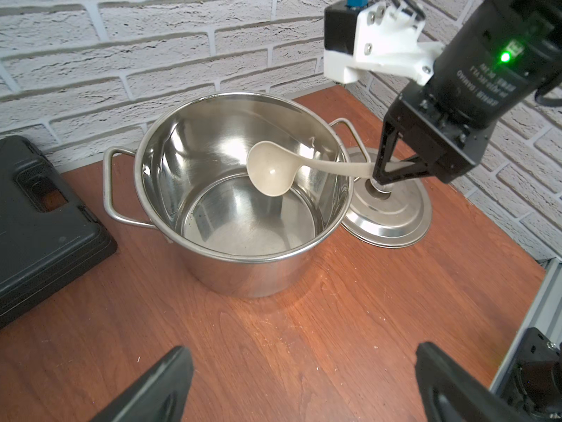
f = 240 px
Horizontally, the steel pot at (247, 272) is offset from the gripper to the left.
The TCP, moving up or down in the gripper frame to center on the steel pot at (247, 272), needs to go 3.5 inches down.
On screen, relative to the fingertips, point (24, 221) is higher.
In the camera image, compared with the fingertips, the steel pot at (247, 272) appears higher.
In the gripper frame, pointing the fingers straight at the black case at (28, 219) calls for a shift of 14.3 inches left and 2.1 inches down.
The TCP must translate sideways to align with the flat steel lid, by 7.1 inches right.
